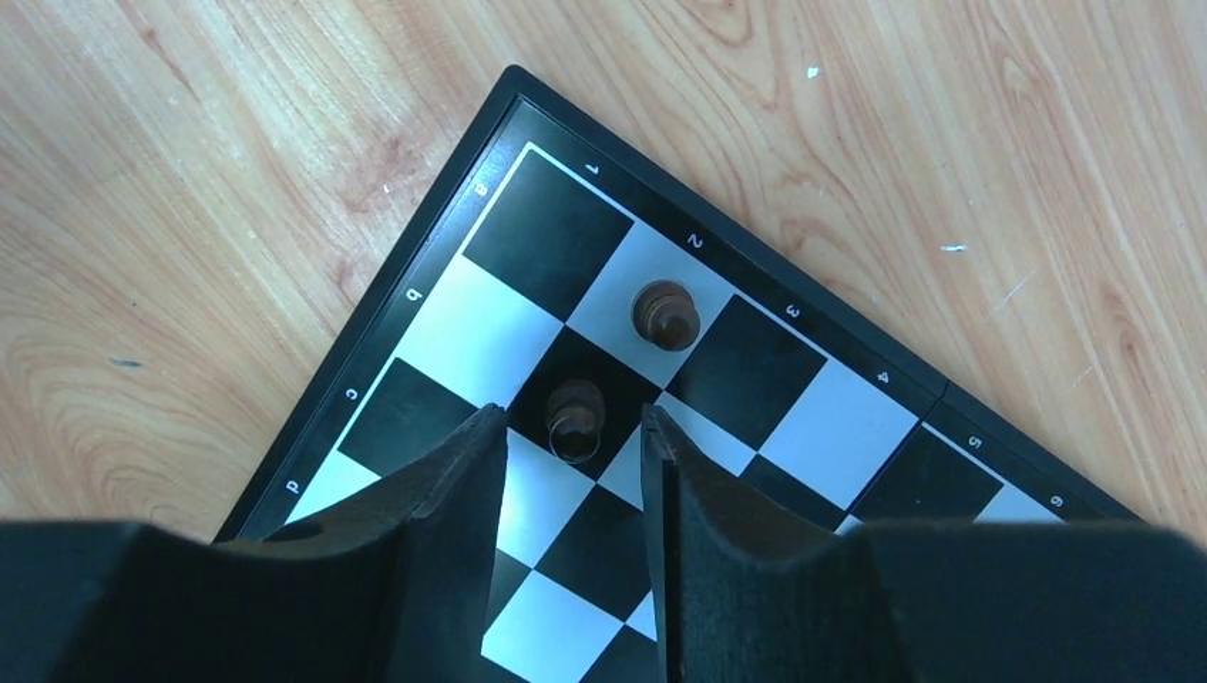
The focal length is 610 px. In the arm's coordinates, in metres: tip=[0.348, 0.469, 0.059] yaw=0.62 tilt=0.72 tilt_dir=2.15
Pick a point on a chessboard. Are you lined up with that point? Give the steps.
Chessboard: at (571, 278)
Where the gripper would land, going straight down: (573, 418)
Gap right in the image: about 0.000 m
Gap up in the image: about 0.033 m
Image right, in the arm's axes = (cos(yaw), sin(yaw)) = (cos(0.62), sin(0.62)) = (0.814, 0.581)
Image up, in the arm's axes = (-sin(yaw), cos(yaw)) = (-0.581, 0.814)
Move = gap right * image right + gap up * image up = 0.000 * (0.814, 0.581) + 0.033 * (-0.581, 0.814) = (-0.019, 0.027) m
Goal = tip + move = (0.348, 0.469) + (-0.019, 0.027) = (0.329, 0.496) m
Length of the move = sqrt((-0.019)^2 + 0.027^2) = 0.033 m
Lined up (within 0.02 m)? 0.033 >= 0.02, so no
